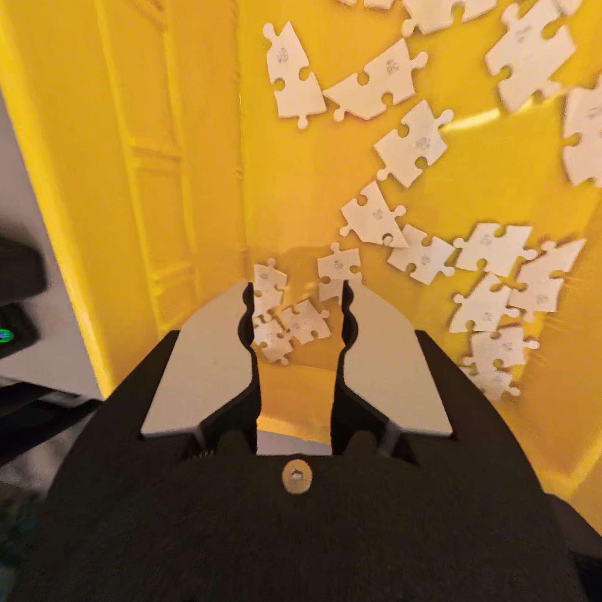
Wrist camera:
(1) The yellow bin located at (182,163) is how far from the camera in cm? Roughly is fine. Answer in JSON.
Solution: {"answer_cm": 11}
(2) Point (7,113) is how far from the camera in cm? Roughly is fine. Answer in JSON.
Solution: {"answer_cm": 18}
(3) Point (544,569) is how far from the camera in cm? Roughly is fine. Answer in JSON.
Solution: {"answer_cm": 4}
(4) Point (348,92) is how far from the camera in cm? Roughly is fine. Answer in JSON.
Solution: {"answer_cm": 12}
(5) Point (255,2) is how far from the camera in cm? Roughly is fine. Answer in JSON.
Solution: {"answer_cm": 12}
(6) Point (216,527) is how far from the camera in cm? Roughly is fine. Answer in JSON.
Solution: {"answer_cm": 4}
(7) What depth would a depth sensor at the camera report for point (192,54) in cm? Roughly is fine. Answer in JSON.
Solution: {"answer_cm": 10}
